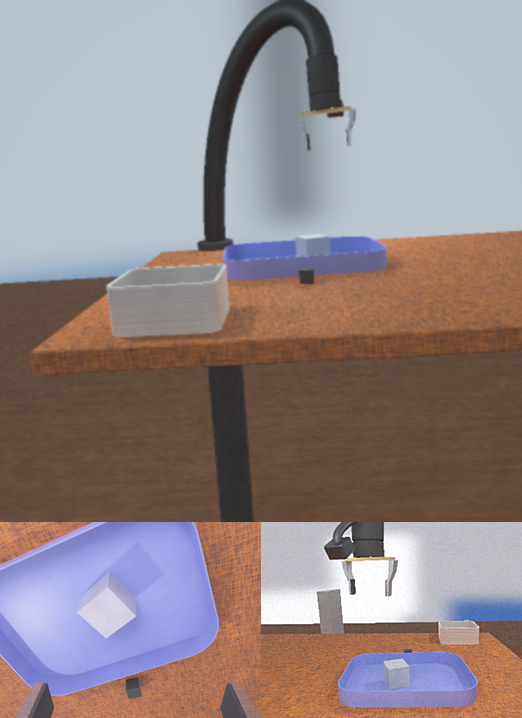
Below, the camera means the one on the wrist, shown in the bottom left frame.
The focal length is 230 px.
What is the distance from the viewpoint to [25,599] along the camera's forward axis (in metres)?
0.319

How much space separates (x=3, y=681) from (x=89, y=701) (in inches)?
6.15

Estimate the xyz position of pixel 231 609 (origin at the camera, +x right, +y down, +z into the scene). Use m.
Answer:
(0.148, -0.015, 0.339)

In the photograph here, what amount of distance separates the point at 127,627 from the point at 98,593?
3.83 inches

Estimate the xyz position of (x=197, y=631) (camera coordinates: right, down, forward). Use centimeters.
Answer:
(10.1, 1.7, 35.4)

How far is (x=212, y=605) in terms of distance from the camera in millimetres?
303

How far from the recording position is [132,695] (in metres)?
0.398

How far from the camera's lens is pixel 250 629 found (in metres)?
0.358

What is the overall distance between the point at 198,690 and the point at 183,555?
0.259 meters

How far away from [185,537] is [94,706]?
342 mm

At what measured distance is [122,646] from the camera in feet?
1.203

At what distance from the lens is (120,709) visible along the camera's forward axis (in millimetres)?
452

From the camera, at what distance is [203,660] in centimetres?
39.0

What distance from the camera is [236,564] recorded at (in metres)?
0.303

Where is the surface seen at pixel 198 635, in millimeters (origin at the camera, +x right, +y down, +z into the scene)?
(105, 24, 356)

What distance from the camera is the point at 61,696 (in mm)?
428
